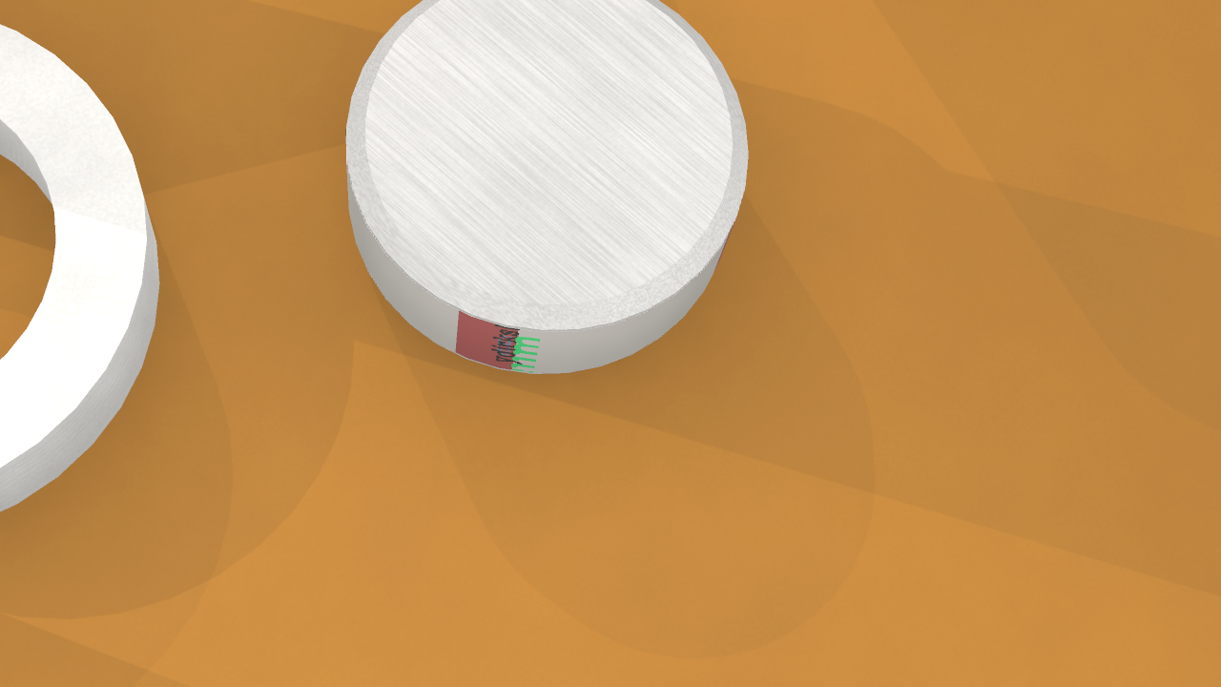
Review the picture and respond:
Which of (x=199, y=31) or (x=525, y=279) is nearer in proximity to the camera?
(x=525, y=279)

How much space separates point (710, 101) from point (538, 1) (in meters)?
0.043

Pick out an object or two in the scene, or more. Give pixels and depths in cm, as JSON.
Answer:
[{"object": "can", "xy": [544, 176], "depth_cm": 41.5}]

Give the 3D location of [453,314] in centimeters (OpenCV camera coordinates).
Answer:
(-3.2, -0.6, 41.2)

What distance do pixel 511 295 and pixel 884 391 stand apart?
92mm

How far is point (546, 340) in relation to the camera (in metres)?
0.413

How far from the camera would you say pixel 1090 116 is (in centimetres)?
47.3

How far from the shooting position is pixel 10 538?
41.3 centimetres

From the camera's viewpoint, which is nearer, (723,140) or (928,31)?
(723,140)

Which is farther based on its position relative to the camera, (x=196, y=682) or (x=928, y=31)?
(x=928, y=31)

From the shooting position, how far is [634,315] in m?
0.411

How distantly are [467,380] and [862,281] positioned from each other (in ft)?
0.303

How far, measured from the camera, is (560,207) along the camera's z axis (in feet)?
1.354

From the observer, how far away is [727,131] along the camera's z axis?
1.387 feet

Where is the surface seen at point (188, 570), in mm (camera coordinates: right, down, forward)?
(-87, 47, 414)

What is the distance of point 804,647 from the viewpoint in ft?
1.384

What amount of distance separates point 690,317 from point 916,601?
79 mm

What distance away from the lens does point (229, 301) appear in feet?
1.429
